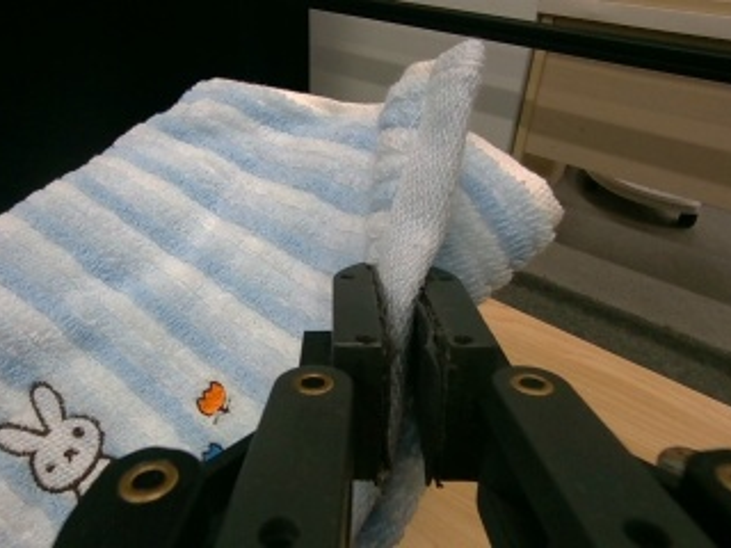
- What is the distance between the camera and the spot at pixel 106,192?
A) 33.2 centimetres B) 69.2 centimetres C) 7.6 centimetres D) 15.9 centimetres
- D)
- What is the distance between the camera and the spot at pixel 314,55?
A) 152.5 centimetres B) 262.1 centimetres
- A)
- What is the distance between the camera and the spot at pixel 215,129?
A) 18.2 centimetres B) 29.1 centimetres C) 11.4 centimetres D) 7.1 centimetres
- A)
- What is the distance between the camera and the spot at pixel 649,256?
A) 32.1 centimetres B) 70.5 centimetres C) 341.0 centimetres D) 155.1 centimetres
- D)
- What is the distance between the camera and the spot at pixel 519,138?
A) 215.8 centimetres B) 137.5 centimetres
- B)
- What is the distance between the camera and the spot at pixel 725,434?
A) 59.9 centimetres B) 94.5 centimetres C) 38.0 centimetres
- C)
